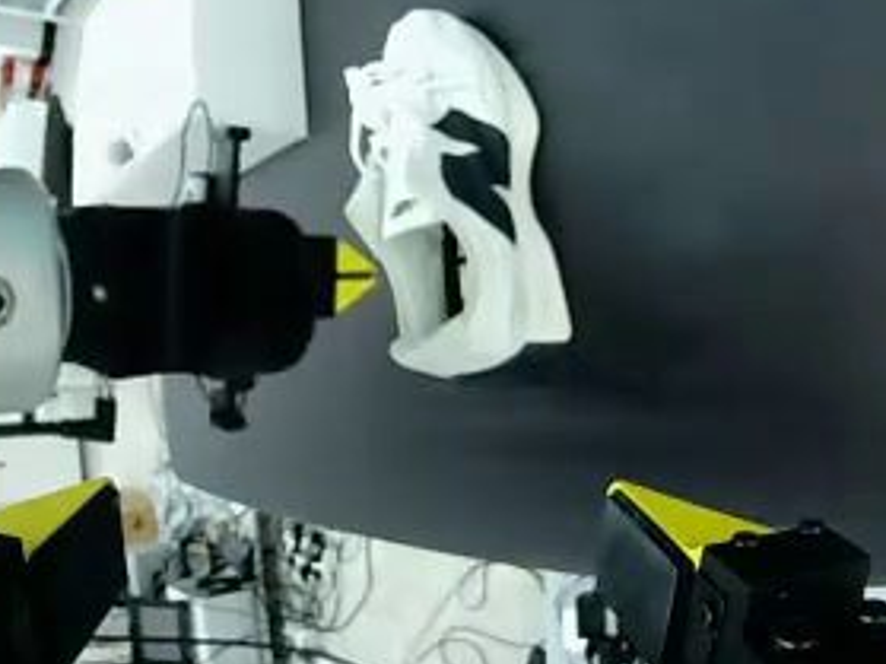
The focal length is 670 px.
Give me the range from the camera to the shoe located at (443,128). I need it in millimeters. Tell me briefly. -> The distance between the lens and the shoe located at (443,128) is 457 mm.
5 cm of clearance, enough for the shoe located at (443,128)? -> nope
